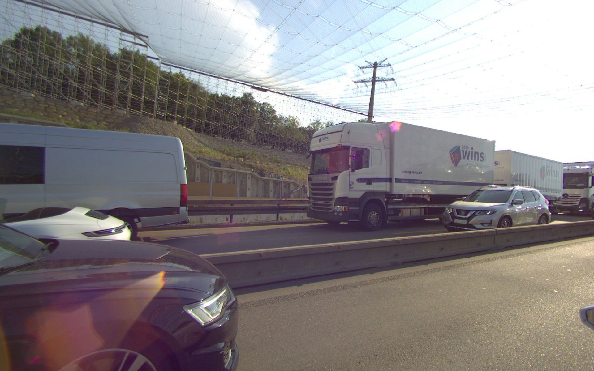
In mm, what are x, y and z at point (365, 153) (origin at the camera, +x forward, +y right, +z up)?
(10768, 2349, 1164)

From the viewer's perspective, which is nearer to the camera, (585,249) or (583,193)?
(585,249)

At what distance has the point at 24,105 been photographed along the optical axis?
5480 centimetres

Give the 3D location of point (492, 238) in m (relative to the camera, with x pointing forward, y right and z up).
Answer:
(8.14, 5.15, -1.30)

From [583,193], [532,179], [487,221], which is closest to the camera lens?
[487,221]

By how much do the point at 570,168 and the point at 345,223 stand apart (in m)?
21.2

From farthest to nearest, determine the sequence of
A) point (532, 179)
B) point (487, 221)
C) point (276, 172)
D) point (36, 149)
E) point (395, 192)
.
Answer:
point (276, 172)
point (532, 179)
point (395, 192)
point (487, 221)
point (36, 149)

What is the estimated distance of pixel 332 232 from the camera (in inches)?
386

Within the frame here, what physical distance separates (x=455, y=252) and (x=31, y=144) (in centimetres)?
963

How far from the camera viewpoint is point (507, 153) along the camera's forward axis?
53.9 ft

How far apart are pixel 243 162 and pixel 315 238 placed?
199ft

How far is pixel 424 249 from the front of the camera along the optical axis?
6.67 metres

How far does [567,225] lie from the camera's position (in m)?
11.0

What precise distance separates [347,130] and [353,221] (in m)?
3.89

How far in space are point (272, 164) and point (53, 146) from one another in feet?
219

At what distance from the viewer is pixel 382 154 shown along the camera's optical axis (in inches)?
443

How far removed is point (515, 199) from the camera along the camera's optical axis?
10.1m

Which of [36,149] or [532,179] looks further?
[532,179]

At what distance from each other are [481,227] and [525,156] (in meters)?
13.0

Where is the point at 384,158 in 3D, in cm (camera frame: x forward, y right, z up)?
(1130, 315, 105)

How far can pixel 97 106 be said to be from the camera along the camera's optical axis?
61.5 m

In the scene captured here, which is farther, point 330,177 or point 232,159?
point 232,159

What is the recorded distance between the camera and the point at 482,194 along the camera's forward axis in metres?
11.9
